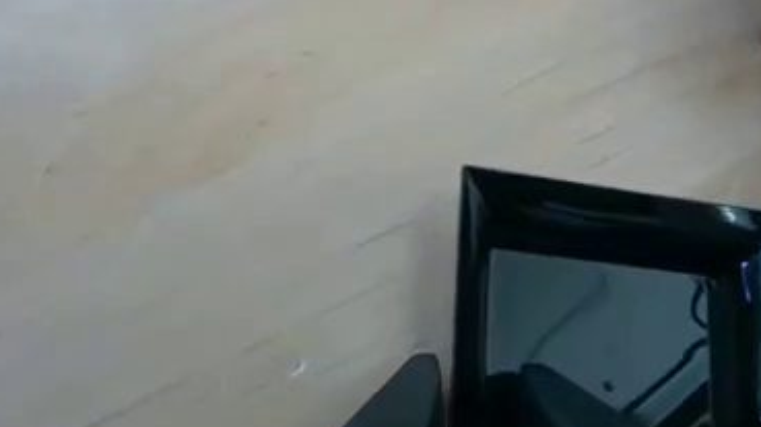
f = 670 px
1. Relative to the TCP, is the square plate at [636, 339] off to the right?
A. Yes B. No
A
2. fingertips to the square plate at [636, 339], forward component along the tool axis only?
7 mm
